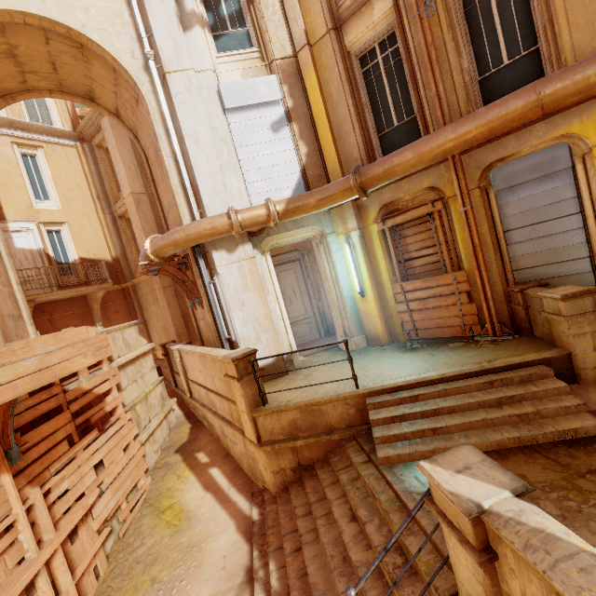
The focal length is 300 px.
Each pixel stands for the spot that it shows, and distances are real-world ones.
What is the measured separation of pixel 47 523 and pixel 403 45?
36.4ft

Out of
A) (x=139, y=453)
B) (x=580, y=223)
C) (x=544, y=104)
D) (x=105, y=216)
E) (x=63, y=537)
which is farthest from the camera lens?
(x=105, y=216)

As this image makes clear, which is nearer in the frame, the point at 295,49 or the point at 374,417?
the point at 374,417

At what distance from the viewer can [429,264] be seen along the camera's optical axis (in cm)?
718

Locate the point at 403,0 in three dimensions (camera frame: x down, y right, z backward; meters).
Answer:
(-6.16, 2.19, -6.17)

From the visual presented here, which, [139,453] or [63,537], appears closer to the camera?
[63,537]

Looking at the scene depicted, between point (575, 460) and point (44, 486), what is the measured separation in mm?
7665

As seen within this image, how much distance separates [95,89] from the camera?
8445mm

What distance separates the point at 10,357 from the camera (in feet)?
10.9

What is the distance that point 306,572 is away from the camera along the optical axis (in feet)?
14.0

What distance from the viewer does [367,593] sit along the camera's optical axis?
130 inches

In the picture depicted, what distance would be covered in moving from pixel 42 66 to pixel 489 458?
12070 mm

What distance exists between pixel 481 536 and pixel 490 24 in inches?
326

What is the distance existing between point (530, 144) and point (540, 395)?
4.41 m

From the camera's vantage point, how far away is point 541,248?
5.87 m

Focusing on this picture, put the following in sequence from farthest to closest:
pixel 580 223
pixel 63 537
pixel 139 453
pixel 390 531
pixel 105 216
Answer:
pixel 105 216 > pixel 139 453 > pixel 580 223 > pixel 63 537 > pixel 390 531

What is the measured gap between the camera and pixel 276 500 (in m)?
6.10

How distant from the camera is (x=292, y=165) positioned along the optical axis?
309 inches

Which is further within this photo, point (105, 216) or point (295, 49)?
point (105, 216)

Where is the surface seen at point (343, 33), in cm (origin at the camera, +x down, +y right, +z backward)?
(-642, 110, -723)

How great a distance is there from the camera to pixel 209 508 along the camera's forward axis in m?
6.71

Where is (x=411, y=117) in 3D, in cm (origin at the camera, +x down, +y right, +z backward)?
(-422, 265, -698)

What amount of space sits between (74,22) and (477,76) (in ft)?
29.2
